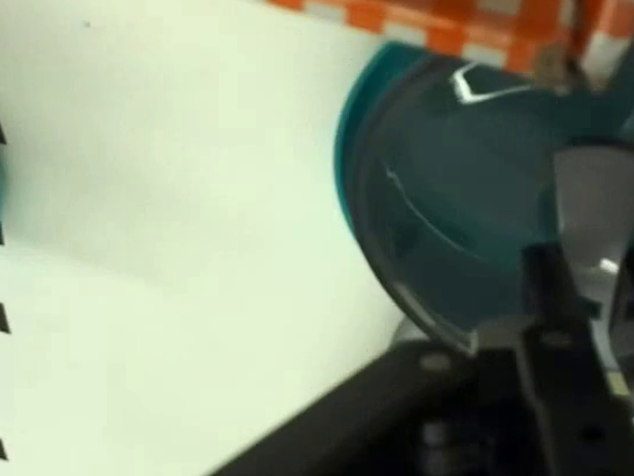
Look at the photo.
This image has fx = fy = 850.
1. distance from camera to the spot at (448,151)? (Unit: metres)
Around 0.172 m.
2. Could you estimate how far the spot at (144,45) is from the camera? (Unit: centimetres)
Close to 25.0 cm.
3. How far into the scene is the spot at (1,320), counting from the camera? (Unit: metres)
I'd estimate 0.361 m.
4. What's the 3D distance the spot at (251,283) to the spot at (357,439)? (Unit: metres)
0.201 m or so.
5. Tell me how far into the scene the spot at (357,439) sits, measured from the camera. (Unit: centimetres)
About 10.5 cm.
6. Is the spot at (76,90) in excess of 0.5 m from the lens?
no
